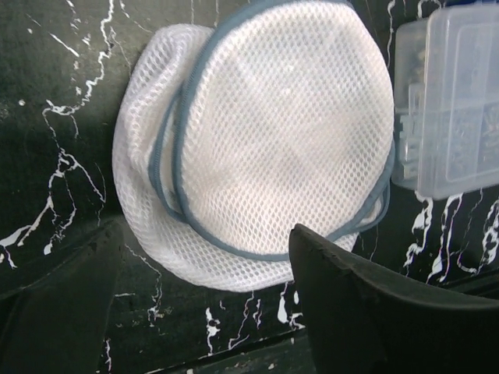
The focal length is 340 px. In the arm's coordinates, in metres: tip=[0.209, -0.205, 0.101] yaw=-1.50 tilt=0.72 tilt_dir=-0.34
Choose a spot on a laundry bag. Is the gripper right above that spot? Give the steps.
Laundry bag: at (275, 132)
Where the gripper would land: (184, 209)
Error right in the picture ~ 0.062 m
Error up in the picture ~ 0.039 m
Picture right, in the arm's axes = (cos(yaw), sin(yaw)) = (cos(-1.50), sin(-1.50)) = (0.071, -0.997)
Picture up, in the arm's axes = (-sin(yaw), cos(yaw)) = (0.997, 0.071)
Move = error right * picture right + error up * picture up = 0.062 * (0.071, -0.997) + 0.039 * (0.997, 0.071) = (0.043, -0.059) m
Target = tip + move = (0.209, -0.205) + (0.043, -0.059) = (0.252, -0.264) m
Length of the move = sqrt(0.043**2 + (-0.059)**2) = 0.073 m
Lined up (within 0.02 m)? 0.073 >= 0.02, so no
